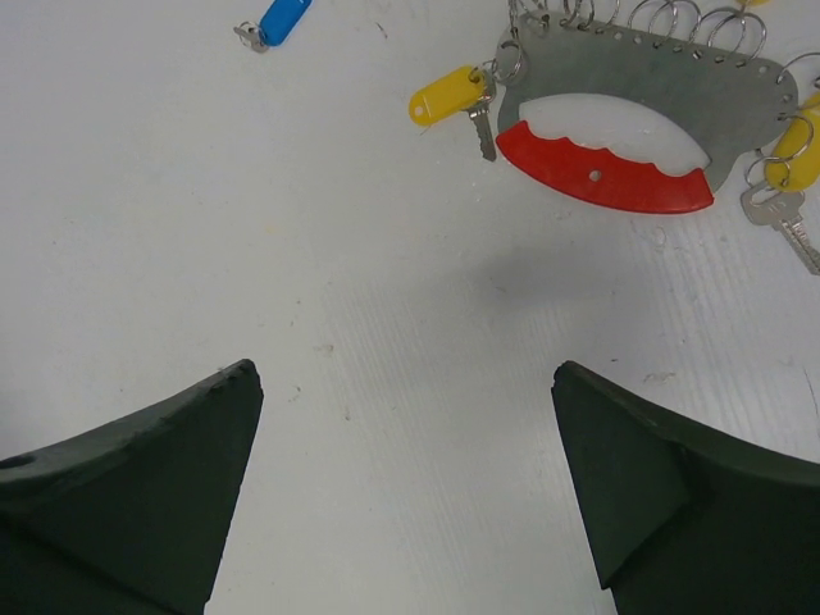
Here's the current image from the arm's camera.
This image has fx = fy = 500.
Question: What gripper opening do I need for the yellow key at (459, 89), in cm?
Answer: roughly 2.1 centimetres

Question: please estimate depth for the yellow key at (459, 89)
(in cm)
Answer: roughly 28.9 centimetres

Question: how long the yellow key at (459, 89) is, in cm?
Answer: roughly 4.9 centimetres

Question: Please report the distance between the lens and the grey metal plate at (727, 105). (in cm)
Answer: roughly 24.4 centimetres

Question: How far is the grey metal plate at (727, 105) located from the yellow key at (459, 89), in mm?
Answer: roughly 139 millimetres

